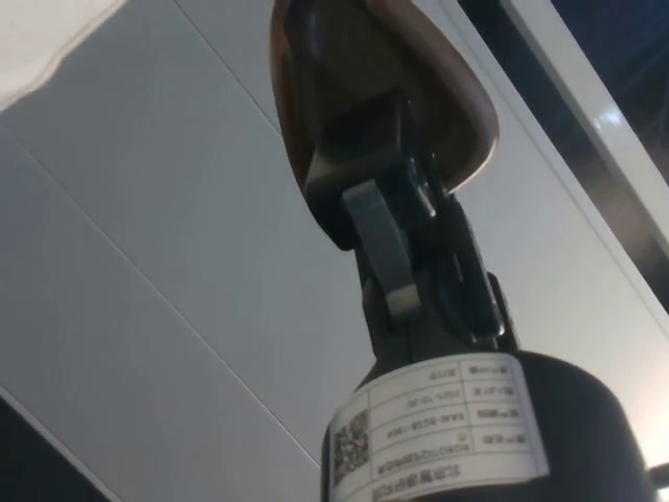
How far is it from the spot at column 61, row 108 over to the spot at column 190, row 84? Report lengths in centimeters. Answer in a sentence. The vector from the spot at column 61, row 108 to the spot at column 190, row 84 has a length of 25.5 centimeters.
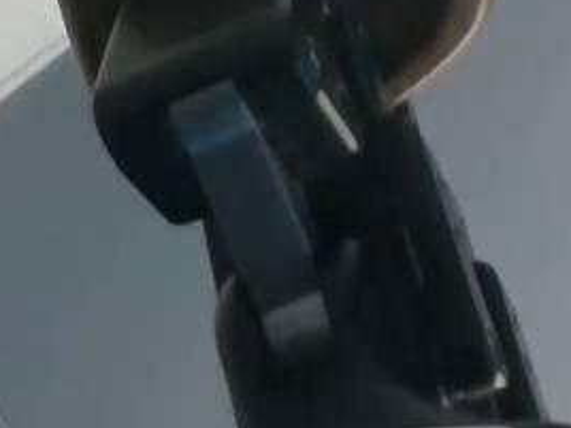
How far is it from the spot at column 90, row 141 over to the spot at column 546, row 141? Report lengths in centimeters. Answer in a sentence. The vector from the spot at column 90, row 141 to the spot at column 546, row 141 has a length of 48.1 centimeters.
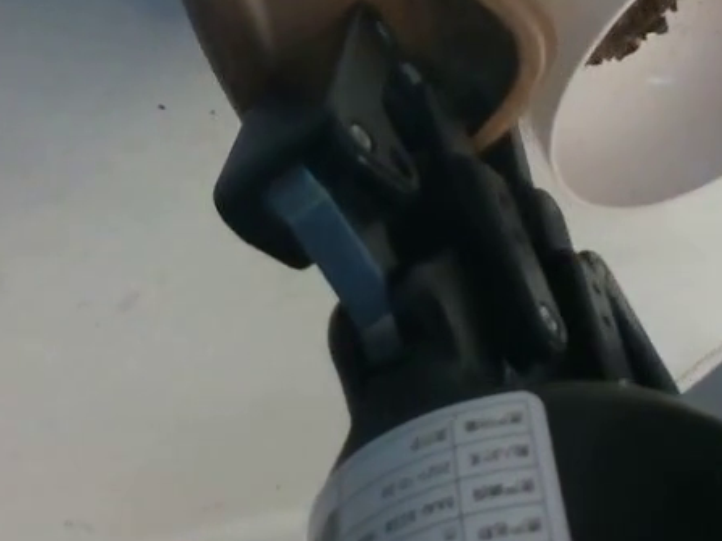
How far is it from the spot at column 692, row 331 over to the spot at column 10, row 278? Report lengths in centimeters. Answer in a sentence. The vector from the spot at column 692, row 331 to the spot at column 10, row 278 has a length of 39.9 centimeters.
